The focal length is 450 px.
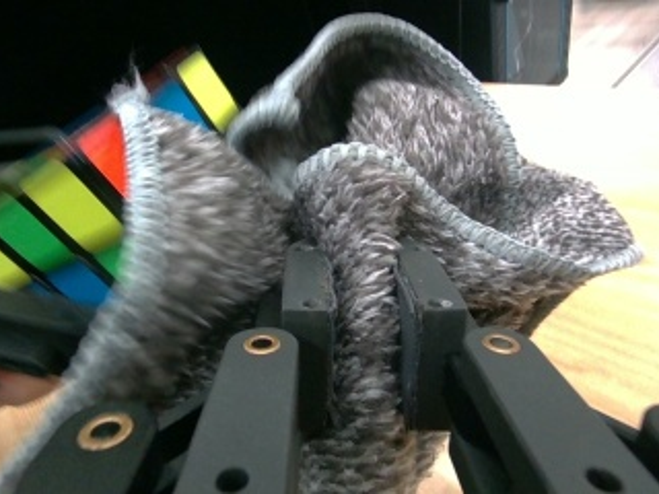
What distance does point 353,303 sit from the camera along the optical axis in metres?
0.087

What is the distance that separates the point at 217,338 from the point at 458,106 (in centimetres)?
9.8

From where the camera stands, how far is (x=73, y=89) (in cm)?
90.9

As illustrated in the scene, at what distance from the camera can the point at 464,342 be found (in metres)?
0.073

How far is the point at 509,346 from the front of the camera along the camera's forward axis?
72 mm

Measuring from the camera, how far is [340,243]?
0.307ft

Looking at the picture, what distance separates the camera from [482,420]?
6.3 centimetres

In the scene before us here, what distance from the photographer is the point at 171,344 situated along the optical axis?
0.277 feet

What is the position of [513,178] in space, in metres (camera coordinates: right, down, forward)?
(0.055, -0.021, 0.134)

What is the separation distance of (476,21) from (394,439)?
1.505 meters

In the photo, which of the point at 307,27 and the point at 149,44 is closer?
the point at 149,44

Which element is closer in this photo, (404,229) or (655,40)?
(404,229)

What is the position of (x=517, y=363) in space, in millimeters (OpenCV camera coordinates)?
(28, 17, 67)

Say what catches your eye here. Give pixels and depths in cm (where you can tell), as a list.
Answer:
- cube (56, 206)
- cloth (417, 186): 9.8 cm

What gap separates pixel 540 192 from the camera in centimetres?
13.1

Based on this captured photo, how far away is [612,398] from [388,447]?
18.1cm

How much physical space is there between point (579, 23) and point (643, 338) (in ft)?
9.436

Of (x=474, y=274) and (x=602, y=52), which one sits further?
(x=602, y=52)
